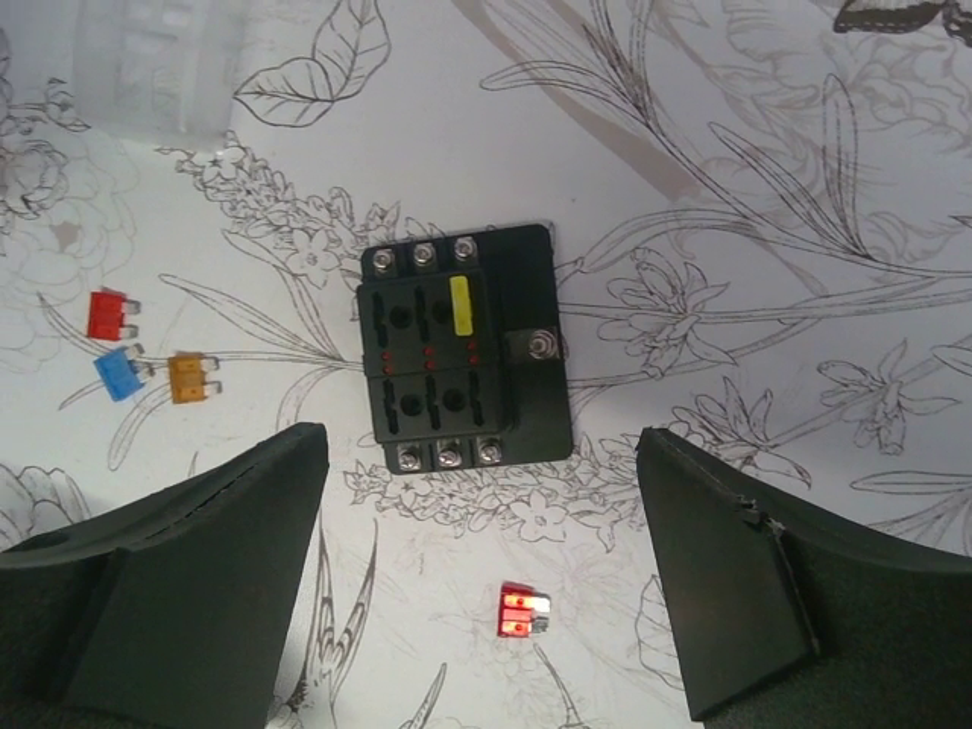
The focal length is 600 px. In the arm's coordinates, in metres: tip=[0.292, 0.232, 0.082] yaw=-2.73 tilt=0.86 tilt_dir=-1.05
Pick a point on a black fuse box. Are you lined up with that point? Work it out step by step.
Black fuse box: pixel (460, 319)
Where the gripper would land if it went straight down: (494, 417)
Error right in the picture ≈ -0.009 m
Error up in the picture ≈ 0.032 m
Picture right, in the arm's axes = (cos(yaw), sin(yaw)) = (cos(-2.73), sin(-2.73)) = (-0.916, -0.400)
Picture up, in the arm's axes = (-sin(yaw), cos(yaw)) = (0.400, -0.916)
Move = error right × picture right + error up × picture up = -0.009 × (-0.916, -0.400) + 0.032 × (0.400, -0.916) = (0.021, -0.026) m
New position = tip + move = (0.292, 0.232) + (0.021, -0.026) = (0.313, 0.206) m
Distance to move = √(0.021² + (-0.026)²) = 0.033 m
Lined up (within 0.02 m)? 0.033 ≥ 0.02, so no
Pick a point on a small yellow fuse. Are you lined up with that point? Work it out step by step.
Small yellow fuse: pixel (190, 368)
Where the gripper would land if it went straight down: (494, 417)
Error right in the picture ≈ -0.123 m
Error up in the picture ≈ 0.016 m
Picture right, in the arm's axes = (cos(yaw), sin(yaw)) = (cos(-2.73), sin(-2.73)) = (-0.916, -0.400)
Picture up, in the arm's axes = (-sin(yaw), cos(yaw)) = (0.400, -0.916)
Move = error right × picture right + error up × picture up = -0.123 × (-0.916, -0.400) + 0.016 × (0.400, -0.916) = (0.119, 0.035) m
New position = tip + move = (0.292, 0.232) + (0.119, 0.035) = (0.411, 0.267) m
Distance to move = √(0.119² + 0.035²) = 0.124 m
Lined up (within 0.02 m)? 0.124 ≥ 0.02, so no
